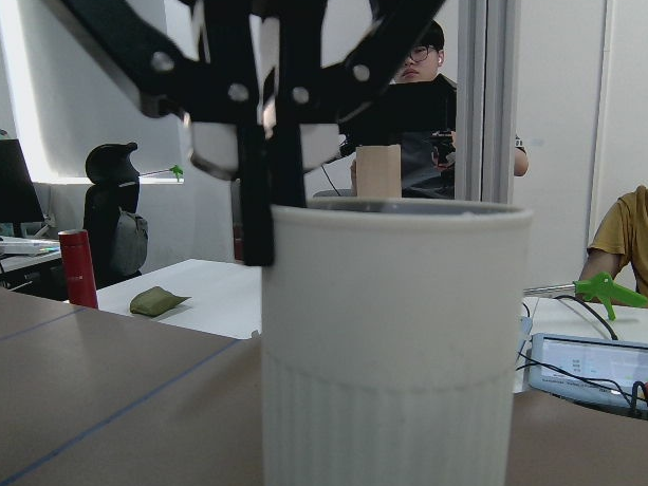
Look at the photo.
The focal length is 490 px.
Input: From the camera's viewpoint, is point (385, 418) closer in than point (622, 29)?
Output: yes
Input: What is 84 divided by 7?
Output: 12
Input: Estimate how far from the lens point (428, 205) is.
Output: I'd say 18.8 cm.
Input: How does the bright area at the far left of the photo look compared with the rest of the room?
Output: It is very bright and washed out compared with the rest of the room.
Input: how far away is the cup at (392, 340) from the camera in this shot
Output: The depth is 11.5 cm.
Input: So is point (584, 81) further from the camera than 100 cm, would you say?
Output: yes
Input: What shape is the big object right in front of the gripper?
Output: It is roughly cylindrical, with a round rim and an open top.
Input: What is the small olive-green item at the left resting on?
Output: A white table
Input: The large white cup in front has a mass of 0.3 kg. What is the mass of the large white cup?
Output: 0.3 kg
